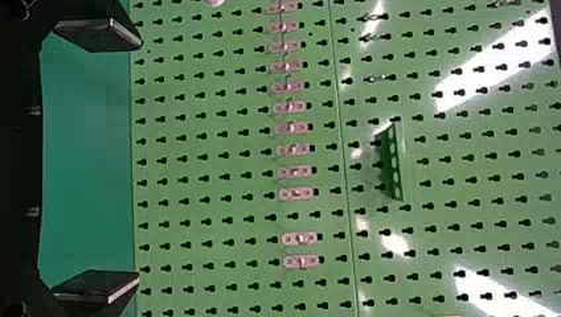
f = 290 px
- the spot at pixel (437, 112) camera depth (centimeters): 64
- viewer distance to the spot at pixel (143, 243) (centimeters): 66
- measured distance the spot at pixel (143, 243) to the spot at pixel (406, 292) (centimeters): 60
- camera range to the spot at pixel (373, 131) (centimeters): 65
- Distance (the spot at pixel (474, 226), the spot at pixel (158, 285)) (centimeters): 73
